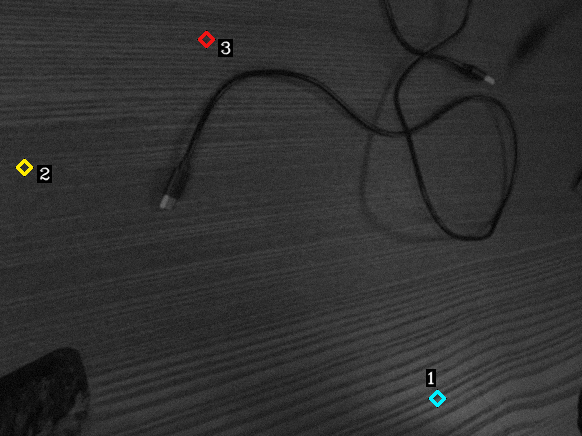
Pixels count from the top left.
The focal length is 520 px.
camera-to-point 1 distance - 365 mm
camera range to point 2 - 253 mm
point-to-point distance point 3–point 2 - 116 mm
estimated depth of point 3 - 292 mm
